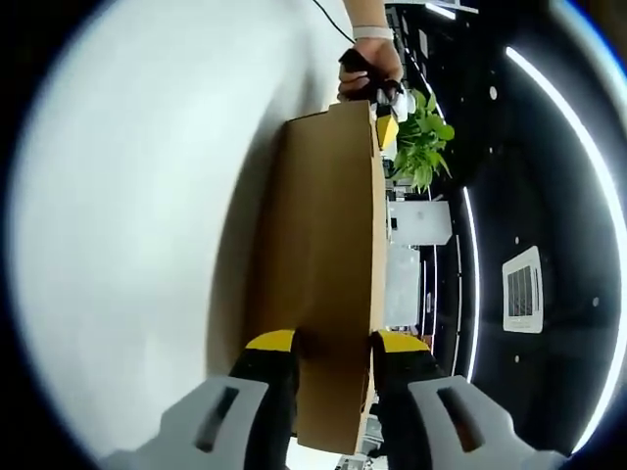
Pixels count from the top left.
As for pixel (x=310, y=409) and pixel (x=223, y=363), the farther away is pixel (x=223, y=363).
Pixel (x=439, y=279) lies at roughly 481.0 cm from the camera.
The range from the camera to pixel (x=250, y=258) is 16.1 cm.
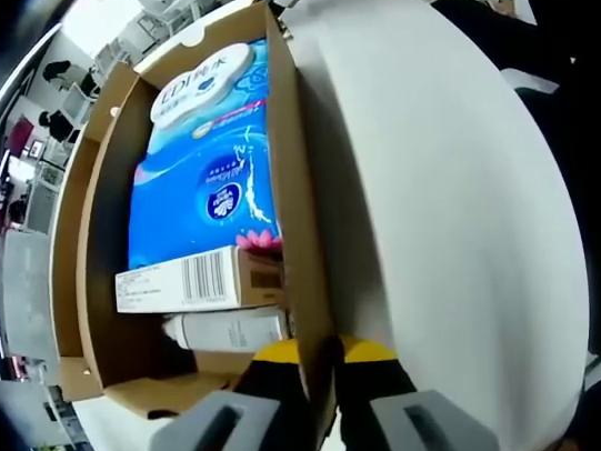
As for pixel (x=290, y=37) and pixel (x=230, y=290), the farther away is pixel (x=290, y=37).
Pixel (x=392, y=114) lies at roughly 16.6 cm from the camera.
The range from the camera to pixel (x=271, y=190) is 11.3 cm.
